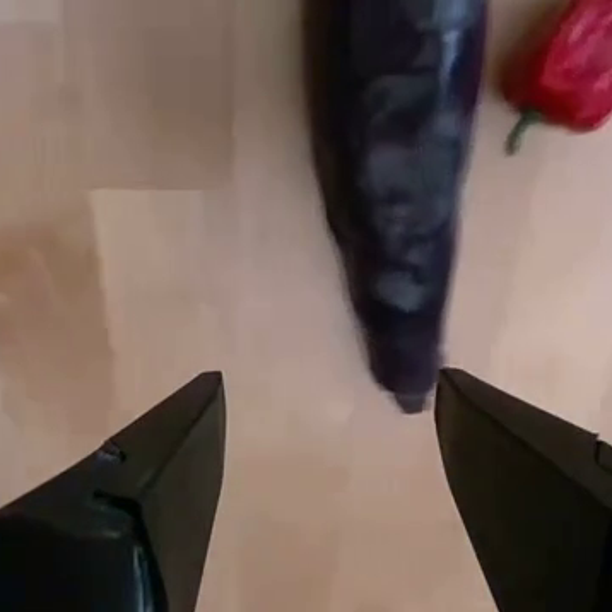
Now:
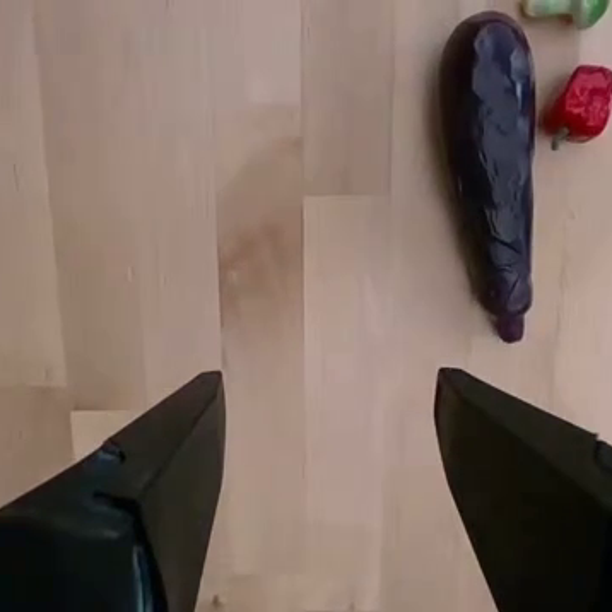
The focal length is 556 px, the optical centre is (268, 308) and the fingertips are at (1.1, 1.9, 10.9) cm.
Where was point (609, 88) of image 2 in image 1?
out of view
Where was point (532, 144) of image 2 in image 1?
[467, 147]
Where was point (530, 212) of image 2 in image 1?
[452, 258]
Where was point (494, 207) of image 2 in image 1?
[391, 248]
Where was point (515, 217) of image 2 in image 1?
[424, 267]
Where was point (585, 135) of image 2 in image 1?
[580, 118]
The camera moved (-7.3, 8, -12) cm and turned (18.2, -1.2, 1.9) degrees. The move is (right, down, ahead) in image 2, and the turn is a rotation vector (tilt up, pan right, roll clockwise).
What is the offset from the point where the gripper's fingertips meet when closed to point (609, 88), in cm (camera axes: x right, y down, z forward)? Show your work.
In image 1: out of view, so can't triangulate
Depth by eye ~ 26.4 cm
Right of the camera ~ 16.4 cm
Down from the camera ~ -10.6 cm
From the fingertips = (right, down, depth) - fingertips = (16.4, -10.6, 26.4) - (1.1, 1.9, 10.9) = (15.3, -12.5, 15.5) cm
Is that point where the fingertips would close? no
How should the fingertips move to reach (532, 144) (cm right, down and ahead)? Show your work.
In image 1: (467, 147)
Lens distortion: small
Corrected for the turn = (467, 147) rotated by (-18.2, 1.2, -1.9) degrees = (469, 321)
Shift in y = 321 - 144 = 177 px
Pixels from centre = 321 - 308 = 13 px
Depth = (focal length * move down - pixels from centre * move ahead) / shift = (556 * 8 - 13 * (-12)) / 177 = (4448 - (-156)) / 177 = 4604 / 177 = 26.0 cm
Right of the camera ~ 12.5 cm
Down from the camera ~ -7.7 cm
From the fingertips = (right, down, depth) - fingertips = (12.5, -7.7, 26.0) - (1.1, 1.9, 10.9) = (11.4, -9.6, 15.1) cm
Is that point where the fingertips would close? no
